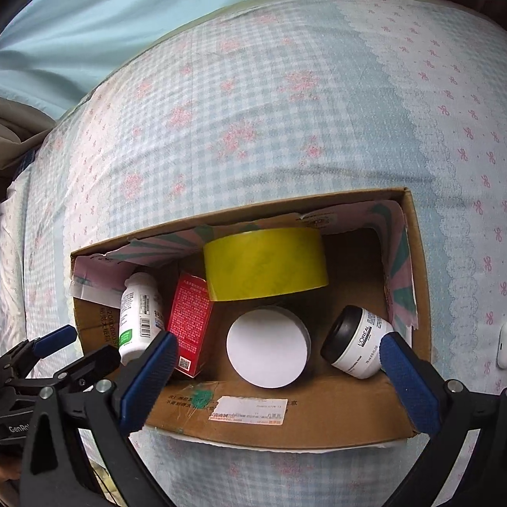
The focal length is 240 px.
further back: the black cap or the yellow tape roll ... the black cap
the yellow tape roll measured width ... 4.2 cm
true length of the yellow tape roll ... 8.7 cm
sensor-to-white round lid distance ... 17.9 cm
